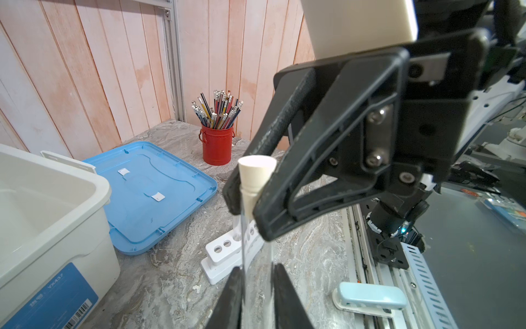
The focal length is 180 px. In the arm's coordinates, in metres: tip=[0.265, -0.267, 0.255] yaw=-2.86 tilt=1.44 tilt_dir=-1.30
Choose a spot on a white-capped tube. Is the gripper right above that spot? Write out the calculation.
White-capped tube: at (256, 173)
Going straight down, the gripper lands at: (256, 276)
Gap right in the image: about -0.005 m
Gap up in the image: about 0.008 m
Image right, in the arm's axes = (cos(yaw), sin(yaw)) = (cos(-2.86), sin(-2.86)) = (-0.961, -0.278)
Image up, in the arm's axes = (-sin(yaw), cos(yaw)) = (0.278, -0.961)
Move = gap right * image right + gap up * image up = -0.005 * (-0.961, -0.278) + 0.008 * (0.278, -0.961) = (0.007, -0.006) m
Goal = tip + move = (0.265, -0.267) + (0.007, -0.006) = (0.272, -0.273) m
Distance to move = sqrt(0.007^2 + (-0.006)^2) = 0.009 m
Lined up (within 0.02 m)? 0.009 < 0.02, so yes
